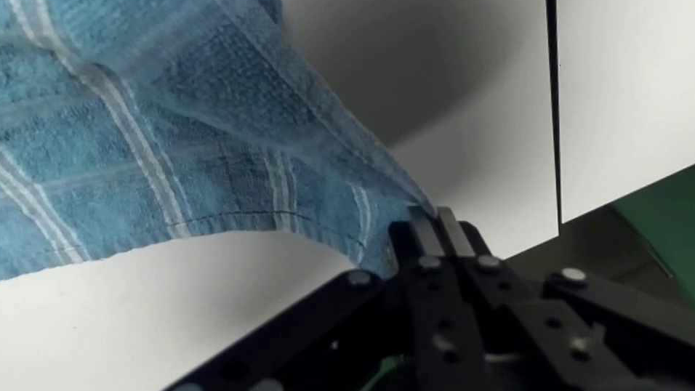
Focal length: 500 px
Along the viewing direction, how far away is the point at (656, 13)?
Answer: 26.3 centimeters.
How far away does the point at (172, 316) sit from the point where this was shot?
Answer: Close to 32.1 centimeters.
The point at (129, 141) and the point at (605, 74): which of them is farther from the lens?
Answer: I think the point at (605, 74).
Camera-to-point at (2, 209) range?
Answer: Roughly 22.8 centimeters from the viewpoint.
